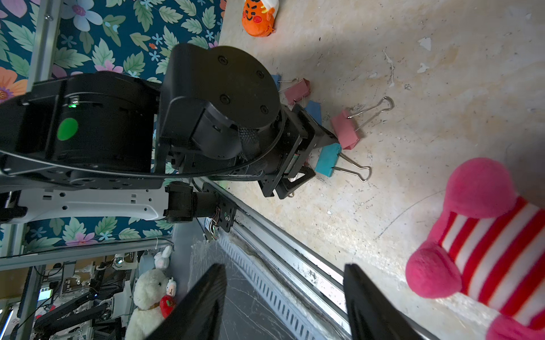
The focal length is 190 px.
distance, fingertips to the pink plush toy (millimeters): 148
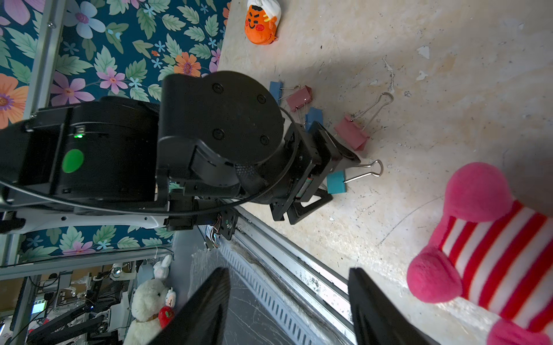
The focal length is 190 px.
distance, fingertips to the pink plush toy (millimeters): 148
